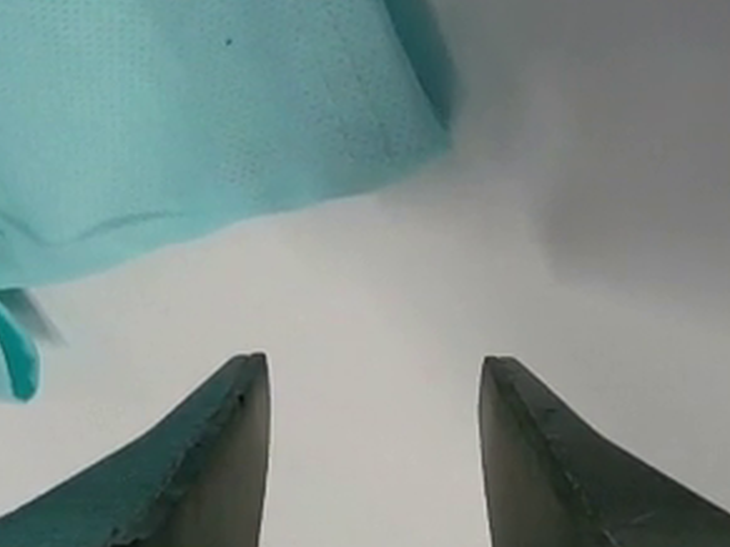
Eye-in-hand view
lens-to-spot at (706, 124) distance - 12 cm
camera range to the spot at (136, 48) - 16 cm
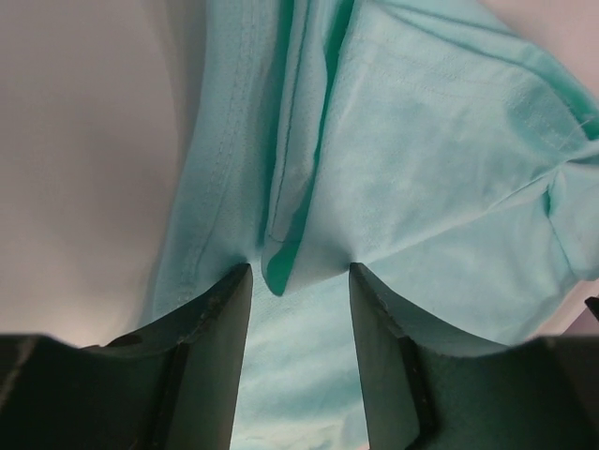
lens-to-spot at (556, 180) distance - 24 cm
camera range to the spot at (244, 78) - 11 cm
